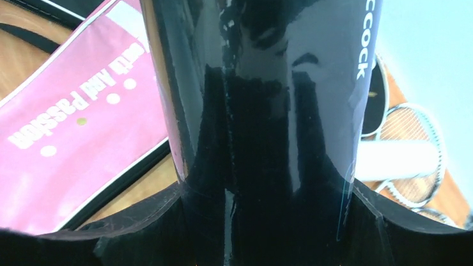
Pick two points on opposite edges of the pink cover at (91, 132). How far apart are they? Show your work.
True span: about 11.9 cm
Opposite edges: (34, 73), (126, 169)
Span in pixels = sqrt((126 - 34)^2 + (169 - 73)^2) = 133 px
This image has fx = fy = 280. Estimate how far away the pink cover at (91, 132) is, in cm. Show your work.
Distance = focal length * true span / span in pixels = 280 * 11.9 / 133 = 25.1 cm
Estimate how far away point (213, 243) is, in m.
0.089
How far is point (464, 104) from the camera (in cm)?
55.3
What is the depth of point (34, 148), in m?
0.241
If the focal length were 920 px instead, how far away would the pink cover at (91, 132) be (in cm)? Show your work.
Distance = focal length * true span / span in pixels = 920 * 11.9 / 133 = 82.3 cm
